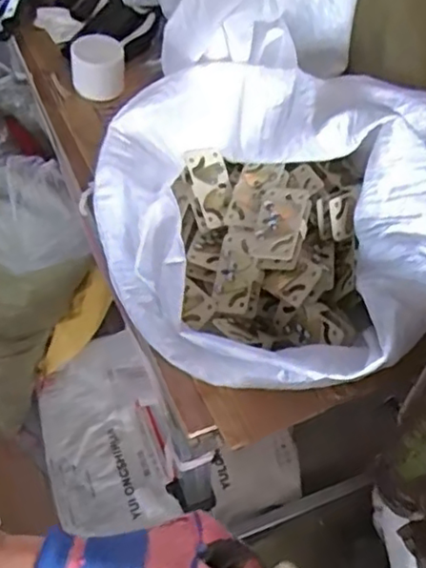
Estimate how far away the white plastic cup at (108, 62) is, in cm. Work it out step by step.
Opposite edges: (154, 12), (81, 96)
Physical size ≈ 14.4 cm
Apparent size = √((154 − 81)² + (96 − 12)²) = 111 px
Focal length ≈ 640 px
Distance from the camera = focal length × physical size ÷ apparent size = 640 × 14.4 ÷ 111 = 83.0 cm
